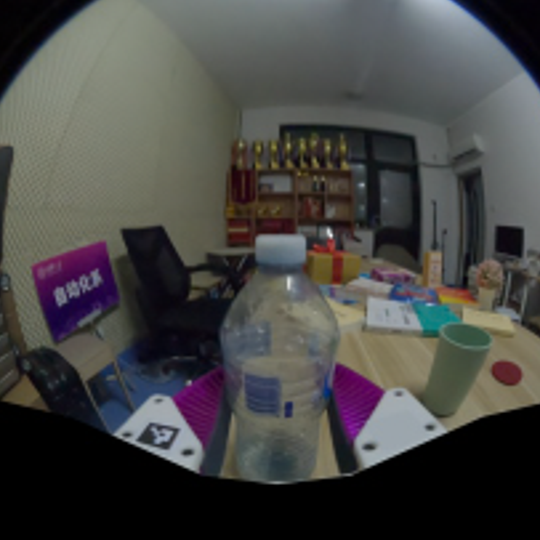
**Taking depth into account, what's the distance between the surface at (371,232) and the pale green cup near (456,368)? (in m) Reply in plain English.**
Straight-line distance, the surface at (371,232) to the pale green cup near (456,368): 3.44m.

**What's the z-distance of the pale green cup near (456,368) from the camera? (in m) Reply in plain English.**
The estimated depth of the pale green cup near (456,368) from the camera is 0.18m.

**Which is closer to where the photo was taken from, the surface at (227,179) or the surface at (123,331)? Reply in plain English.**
Out of the surface at (227,179) and the surface at (123,331), closest to the camera is the surface at (123,331).

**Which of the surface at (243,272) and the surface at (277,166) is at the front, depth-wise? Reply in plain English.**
From the camera's viewpoint, the closer of the surface at (243,272) and the surface at (277,166) is the surface at (243,272).

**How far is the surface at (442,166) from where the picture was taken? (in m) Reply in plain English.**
From the viewpoint of this photo, the surface at (442,166) is 2.86m away.

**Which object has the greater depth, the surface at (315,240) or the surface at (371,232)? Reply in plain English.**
Comparing the surface at (315,240) with the surface at (371,232), the object at greater depth is the surface at (371,232).

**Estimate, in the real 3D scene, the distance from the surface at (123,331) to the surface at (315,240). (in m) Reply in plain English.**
The actual distance between the surface at (123,331) and the surface at (315,240) is close to 2.17m.

